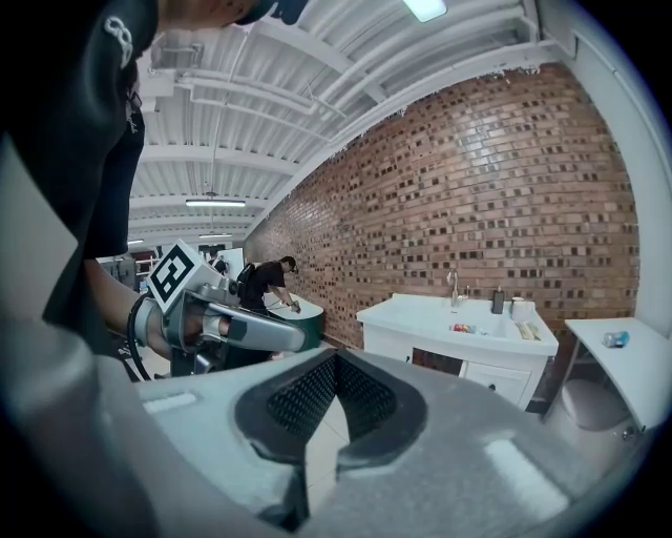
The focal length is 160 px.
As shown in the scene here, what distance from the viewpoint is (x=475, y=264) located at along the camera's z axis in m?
0.84

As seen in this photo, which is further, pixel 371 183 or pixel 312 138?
pixel 312 138

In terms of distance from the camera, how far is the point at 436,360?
64.9 centimetres

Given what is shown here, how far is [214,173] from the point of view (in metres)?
2.22

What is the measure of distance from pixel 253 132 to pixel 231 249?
281.9cm

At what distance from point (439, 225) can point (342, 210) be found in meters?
1.03

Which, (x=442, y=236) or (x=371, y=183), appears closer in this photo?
(x=442, y=236)

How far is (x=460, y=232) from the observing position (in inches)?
35.21

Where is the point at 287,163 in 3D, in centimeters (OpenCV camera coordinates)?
(-83.7, -181.9, 234.6)

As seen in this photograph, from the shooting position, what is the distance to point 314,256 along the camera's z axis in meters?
2.21

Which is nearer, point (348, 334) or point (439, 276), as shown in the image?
point (439, 276)

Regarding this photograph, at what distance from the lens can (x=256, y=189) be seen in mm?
3174

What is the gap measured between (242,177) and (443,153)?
326.5 cm

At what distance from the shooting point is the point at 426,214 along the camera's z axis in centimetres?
105.5

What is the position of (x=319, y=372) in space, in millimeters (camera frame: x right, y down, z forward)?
(-10, 62, 86)

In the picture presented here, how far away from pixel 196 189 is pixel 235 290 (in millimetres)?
4021

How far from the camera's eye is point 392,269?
4.356ft

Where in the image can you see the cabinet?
(495, 383)
